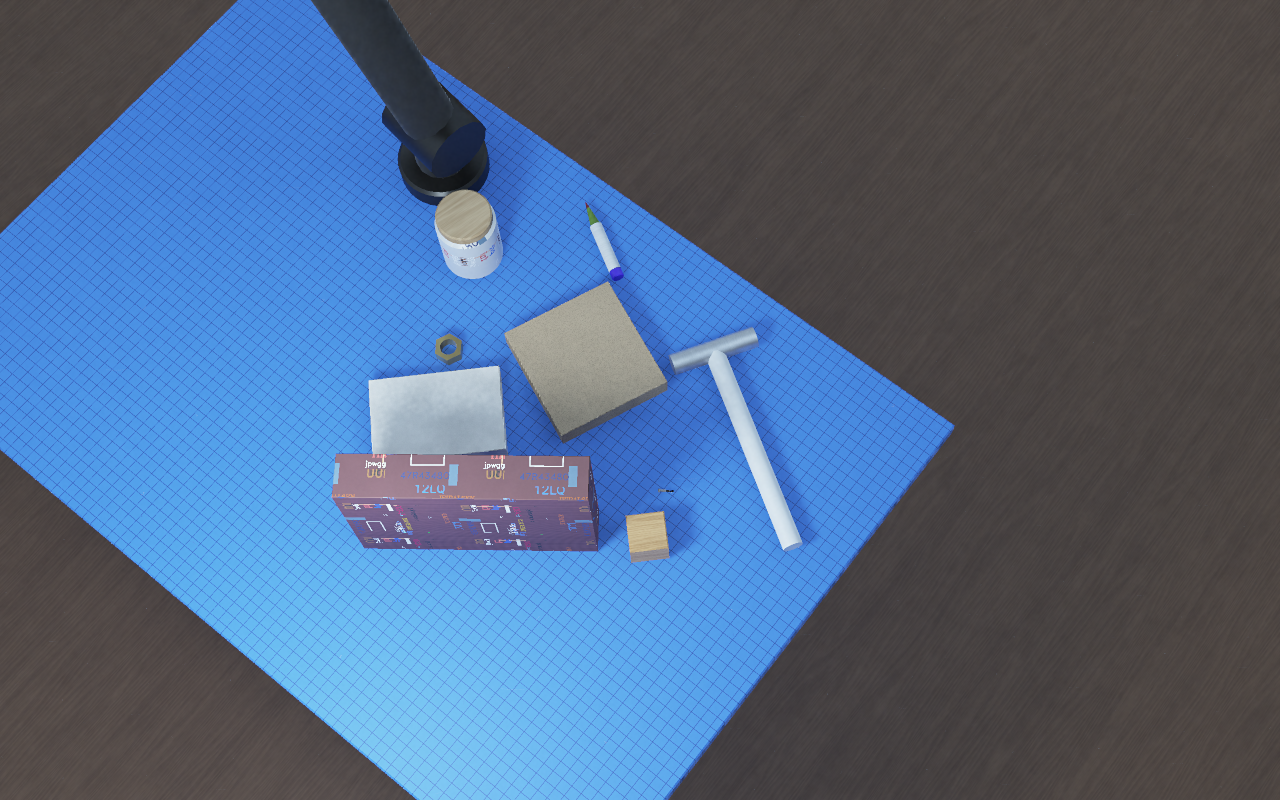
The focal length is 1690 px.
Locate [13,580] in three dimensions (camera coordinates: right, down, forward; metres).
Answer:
(-0.999, 0.288, 2.703)

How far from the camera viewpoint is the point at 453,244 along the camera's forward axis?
6.843ft

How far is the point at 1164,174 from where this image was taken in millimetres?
2907

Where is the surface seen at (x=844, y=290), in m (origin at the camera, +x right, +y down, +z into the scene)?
(0.343, -0.184, 2.845)

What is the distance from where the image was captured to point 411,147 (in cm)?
211.0

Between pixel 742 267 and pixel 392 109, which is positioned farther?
pixel 742 267

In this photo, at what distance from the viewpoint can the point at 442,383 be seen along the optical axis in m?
2.09

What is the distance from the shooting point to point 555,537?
78.10 inches

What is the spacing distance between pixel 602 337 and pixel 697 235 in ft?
2.70

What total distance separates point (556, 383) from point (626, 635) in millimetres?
322

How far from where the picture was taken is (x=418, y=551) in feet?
6.70

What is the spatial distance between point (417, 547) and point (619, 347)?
348 millimetres

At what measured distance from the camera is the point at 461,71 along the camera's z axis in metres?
3.02

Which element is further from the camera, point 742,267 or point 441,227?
point 742,267

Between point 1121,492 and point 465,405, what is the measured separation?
117.2cm

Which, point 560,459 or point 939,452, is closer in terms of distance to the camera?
point 560,459

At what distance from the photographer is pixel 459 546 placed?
2028 millimetres
